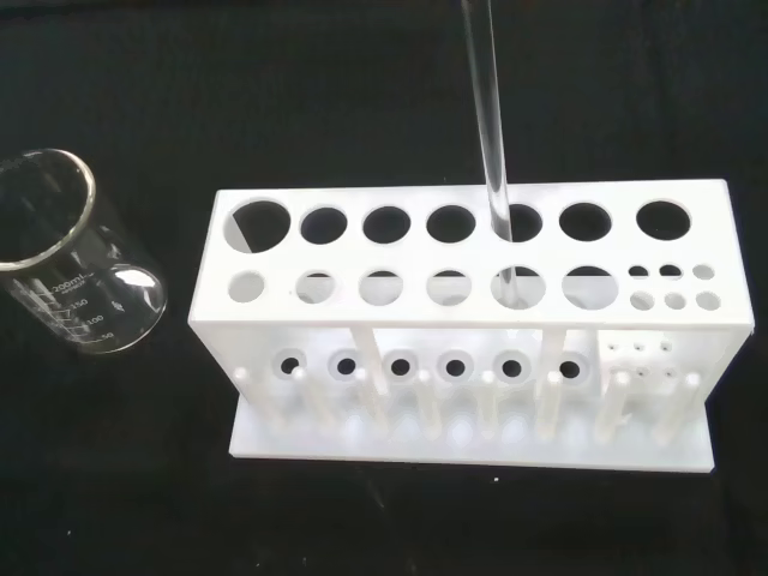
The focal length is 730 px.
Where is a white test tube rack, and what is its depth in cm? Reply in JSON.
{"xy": [355, 323], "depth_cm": 30.2}
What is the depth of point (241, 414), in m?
0.376
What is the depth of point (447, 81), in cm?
48.4
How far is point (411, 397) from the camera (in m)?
0.368
